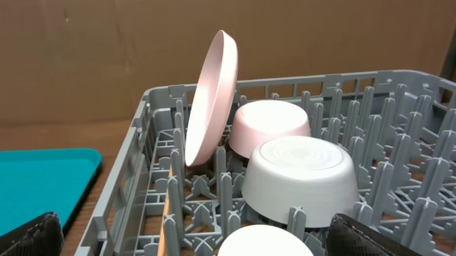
How far off is the bowl located at 300,173 from the hand's fingertips (centimeters)? Digits only.
Answer: 18.0
